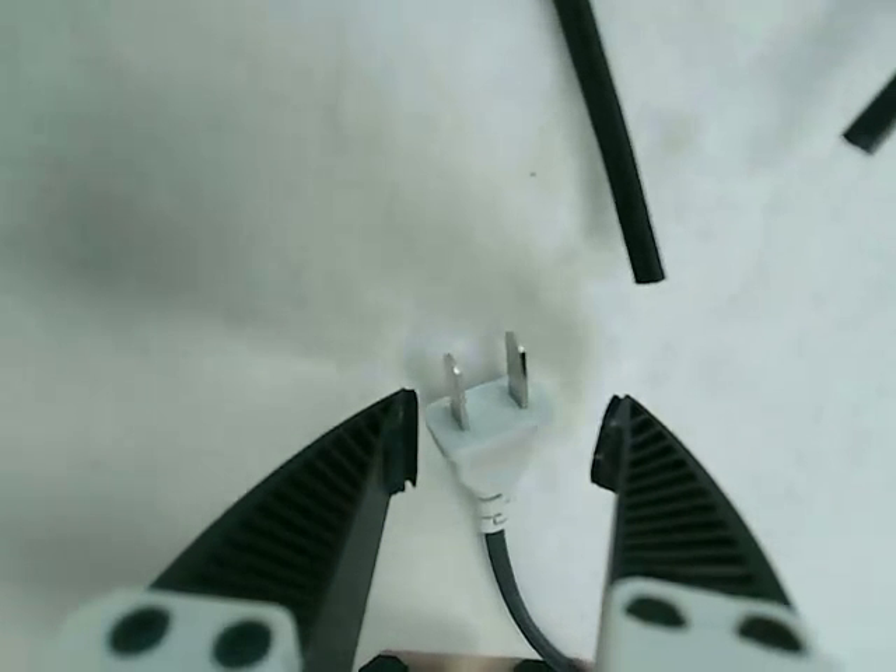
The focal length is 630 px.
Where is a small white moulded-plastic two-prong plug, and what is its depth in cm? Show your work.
Position in the image: (483, 426)
Opposite edges: (445, 456), (549, 405)
Size in the image = sqrt((549 - 445)^2 + (456 - 405)^2) = 116 px
True size ≈ 2.5 cm
Depth = focal length * true size / size in the image = 630 * 2.5 / 116 = 13.6 cm
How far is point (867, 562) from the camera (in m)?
0.163
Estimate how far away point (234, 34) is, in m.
0.098
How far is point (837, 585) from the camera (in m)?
0.167
